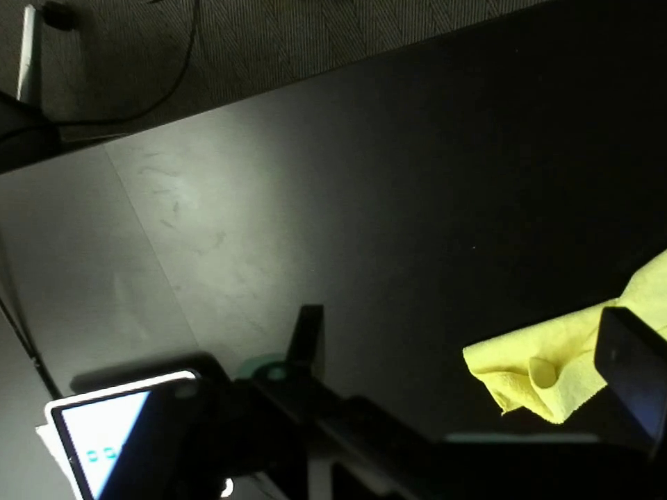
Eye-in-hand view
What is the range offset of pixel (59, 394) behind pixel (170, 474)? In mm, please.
758
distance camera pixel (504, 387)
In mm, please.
643
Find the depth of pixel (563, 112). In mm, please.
523
